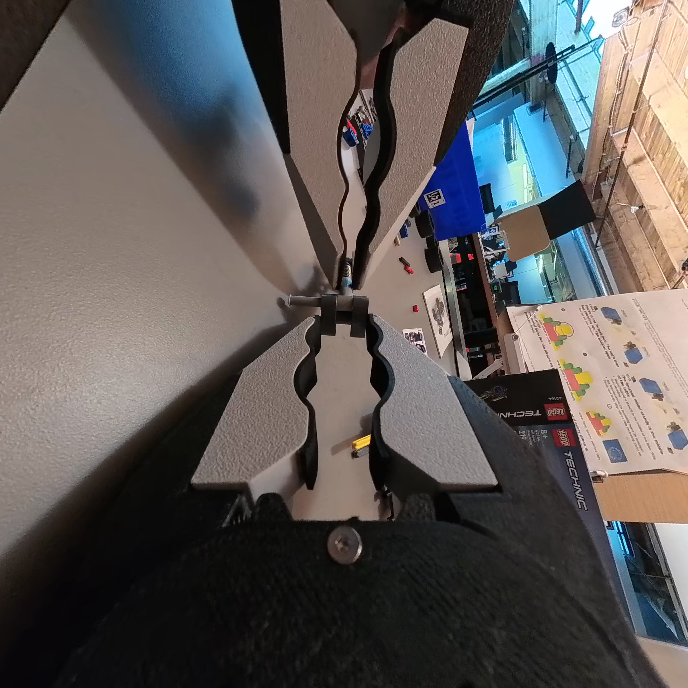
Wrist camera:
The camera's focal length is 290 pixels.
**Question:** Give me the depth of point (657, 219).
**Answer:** 455.4 cm

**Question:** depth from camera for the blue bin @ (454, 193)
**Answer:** 51.1 cm

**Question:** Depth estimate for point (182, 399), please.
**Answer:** 9.4 cm

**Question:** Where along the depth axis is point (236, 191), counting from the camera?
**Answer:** 13.5 cm

